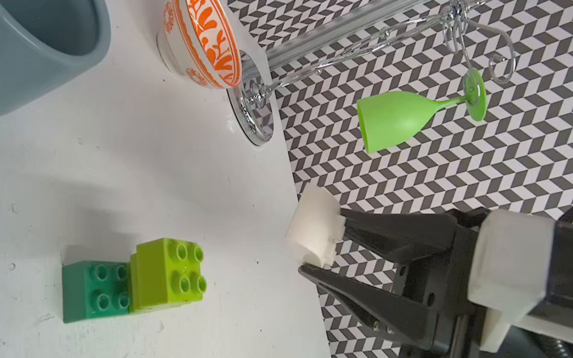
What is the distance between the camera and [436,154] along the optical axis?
0.746 metres

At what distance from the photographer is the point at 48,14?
183mm

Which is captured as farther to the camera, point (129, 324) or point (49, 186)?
point (129, 324)

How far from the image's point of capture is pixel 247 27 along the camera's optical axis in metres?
0.751

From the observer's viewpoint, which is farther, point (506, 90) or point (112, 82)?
point (506, 90)

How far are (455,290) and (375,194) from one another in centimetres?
57.5

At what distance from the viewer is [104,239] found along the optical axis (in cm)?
23.4

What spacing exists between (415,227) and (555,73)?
653 mm

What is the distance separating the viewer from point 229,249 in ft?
1.361

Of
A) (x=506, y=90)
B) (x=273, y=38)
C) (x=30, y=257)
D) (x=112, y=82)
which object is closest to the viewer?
(x=30, y=257)

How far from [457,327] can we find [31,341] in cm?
23.1

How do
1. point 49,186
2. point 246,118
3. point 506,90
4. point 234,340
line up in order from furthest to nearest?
1. point 506,90
2. point 246,118
3. point 234,340
4. point 49,186

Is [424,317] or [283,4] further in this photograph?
[283,4]

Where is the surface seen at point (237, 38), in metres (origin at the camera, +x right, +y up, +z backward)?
(-0.095, 0.251, -0.686)

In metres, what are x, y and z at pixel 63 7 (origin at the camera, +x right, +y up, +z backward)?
(-0.122, 0.087, -0.183)

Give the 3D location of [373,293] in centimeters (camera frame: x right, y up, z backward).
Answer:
(4.8, -6.2, -20.7)

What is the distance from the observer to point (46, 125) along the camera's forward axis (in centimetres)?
21.2

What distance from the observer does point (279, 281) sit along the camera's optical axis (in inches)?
21.54

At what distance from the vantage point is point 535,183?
69.1 centimetres

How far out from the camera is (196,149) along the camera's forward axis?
0.402 m

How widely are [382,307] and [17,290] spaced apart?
200 mm

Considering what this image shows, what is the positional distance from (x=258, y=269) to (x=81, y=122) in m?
0.305

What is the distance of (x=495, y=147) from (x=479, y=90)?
0.743 ft
